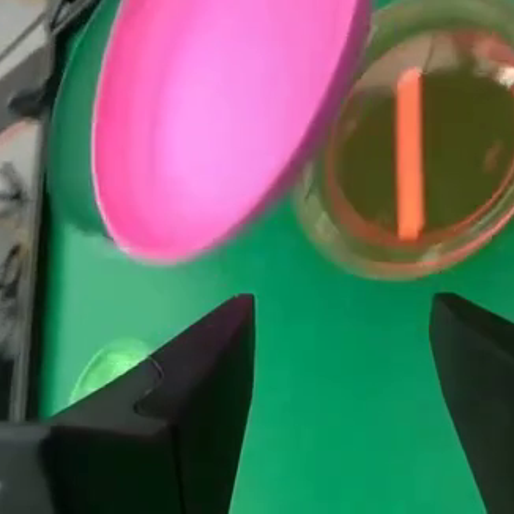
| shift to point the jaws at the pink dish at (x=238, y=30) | left by 36 mm, up by 64 mm |
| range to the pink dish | 232 mm |
